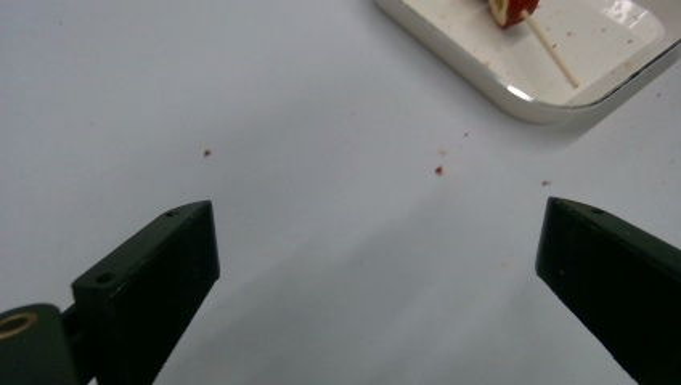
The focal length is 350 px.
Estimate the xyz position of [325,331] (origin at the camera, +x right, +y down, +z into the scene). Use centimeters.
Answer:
(-0.5, 4.8, 12.0)

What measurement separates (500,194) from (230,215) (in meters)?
0.113

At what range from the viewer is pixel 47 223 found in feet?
0.441

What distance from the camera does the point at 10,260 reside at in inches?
5.01

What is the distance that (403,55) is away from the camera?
0.187m

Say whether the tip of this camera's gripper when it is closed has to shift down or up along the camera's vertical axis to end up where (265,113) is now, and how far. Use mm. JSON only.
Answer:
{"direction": "up", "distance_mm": 45}

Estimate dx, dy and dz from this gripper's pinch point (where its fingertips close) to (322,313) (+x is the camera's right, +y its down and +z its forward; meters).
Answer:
(-0.016, 0.035, 0.009)

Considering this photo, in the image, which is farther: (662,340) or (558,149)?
(558,149)

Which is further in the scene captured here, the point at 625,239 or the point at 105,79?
the point at 105,79

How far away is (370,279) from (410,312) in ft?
0.059

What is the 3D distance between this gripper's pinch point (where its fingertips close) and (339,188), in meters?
0.036

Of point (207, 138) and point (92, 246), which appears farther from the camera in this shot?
point (207, 138)

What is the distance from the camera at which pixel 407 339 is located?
0.120 meters

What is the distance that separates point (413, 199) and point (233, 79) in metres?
0.107

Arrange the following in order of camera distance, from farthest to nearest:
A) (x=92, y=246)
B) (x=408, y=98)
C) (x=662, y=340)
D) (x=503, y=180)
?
(x=408, y=98)
(x=503, y=180)
(x=92, y=246)
(x=662, y=340)

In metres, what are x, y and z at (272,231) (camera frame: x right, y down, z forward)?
(-0.027, 0.015, 0.137)

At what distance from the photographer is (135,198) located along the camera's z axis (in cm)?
14.1

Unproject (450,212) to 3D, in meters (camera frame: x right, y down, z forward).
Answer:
(0.045, 0.008, 0.143)

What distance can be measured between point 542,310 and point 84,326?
13.6 centimetres

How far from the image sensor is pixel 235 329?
0.119 meters

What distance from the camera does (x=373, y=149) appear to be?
157 mm

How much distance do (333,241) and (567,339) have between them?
90 mm

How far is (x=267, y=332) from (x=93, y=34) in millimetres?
183

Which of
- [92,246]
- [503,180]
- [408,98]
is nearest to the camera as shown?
[92,246]

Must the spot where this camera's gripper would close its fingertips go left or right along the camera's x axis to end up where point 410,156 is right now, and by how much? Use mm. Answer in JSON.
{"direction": "right", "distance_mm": 21}

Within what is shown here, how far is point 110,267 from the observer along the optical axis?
62 millimetres

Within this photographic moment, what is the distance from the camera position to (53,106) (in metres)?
0.162
